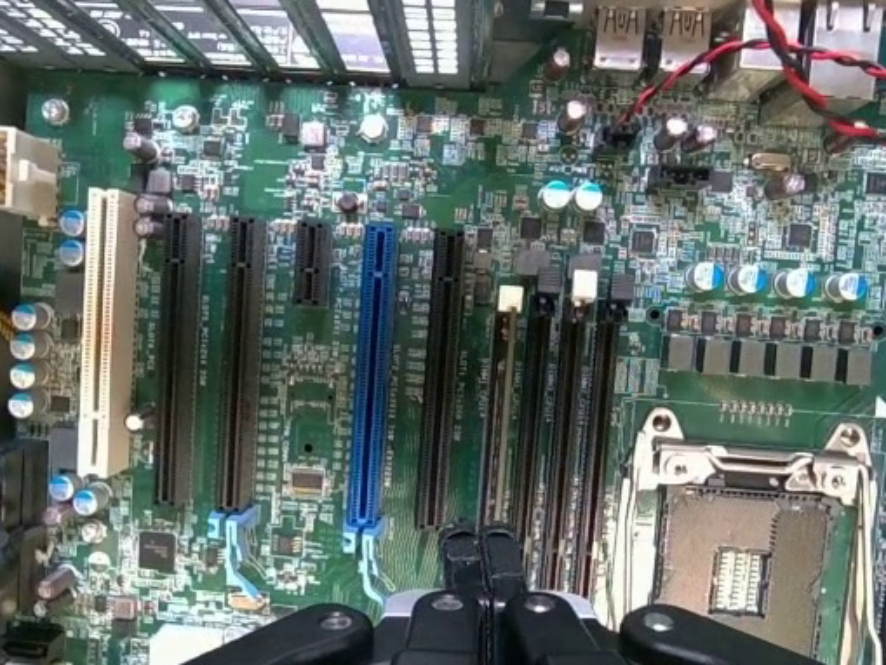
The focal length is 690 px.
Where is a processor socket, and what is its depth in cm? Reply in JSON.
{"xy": [745, 554], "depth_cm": 20.7}
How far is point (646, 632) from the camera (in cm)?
10.1
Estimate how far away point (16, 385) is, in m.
0.209
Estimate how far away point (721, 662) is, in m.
0.092
